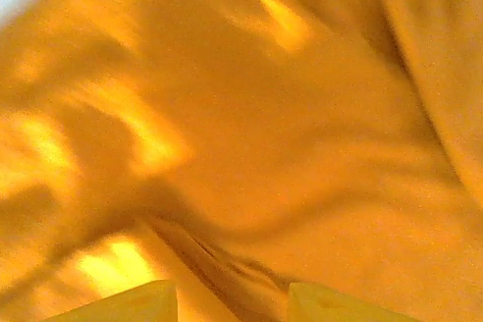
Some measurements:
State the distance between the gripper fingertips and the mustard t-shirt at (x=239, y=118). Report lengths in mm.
78 millimeters
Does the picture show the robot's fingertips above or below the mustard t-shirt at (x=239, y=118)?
below
